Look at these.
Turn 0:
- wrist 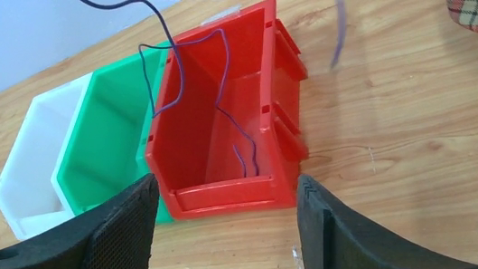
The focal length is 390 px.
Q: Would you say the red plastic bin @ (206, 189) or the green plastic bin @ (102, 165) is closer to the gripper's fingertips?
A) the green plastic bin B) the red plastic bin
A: B)
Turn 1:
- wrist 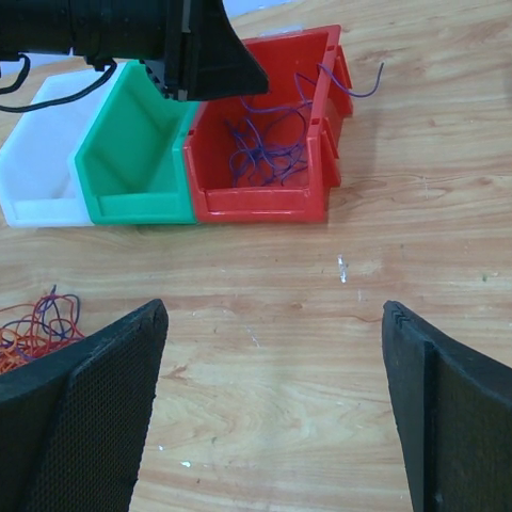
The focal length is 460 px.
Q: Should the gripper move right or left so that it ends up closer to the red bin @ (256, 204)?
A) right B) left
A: B)
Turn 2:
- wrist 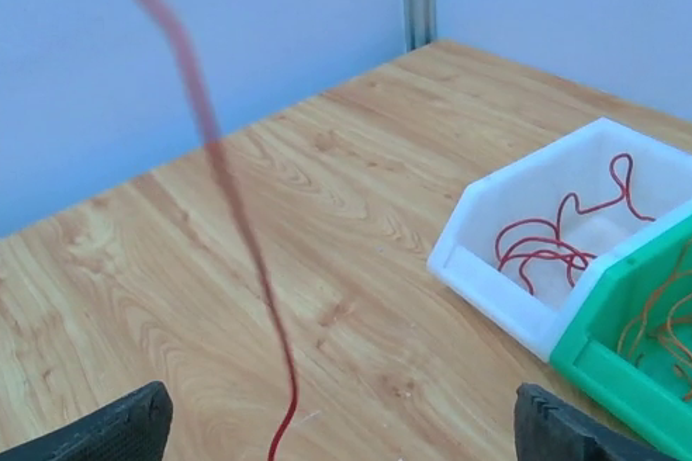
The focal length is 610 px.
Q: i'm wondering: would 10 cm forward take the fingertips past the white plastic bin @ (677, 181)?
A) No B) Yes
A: A)
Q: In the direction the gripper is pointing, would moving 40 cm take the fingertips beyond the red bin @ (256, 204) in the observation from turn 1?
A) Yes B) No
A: A)
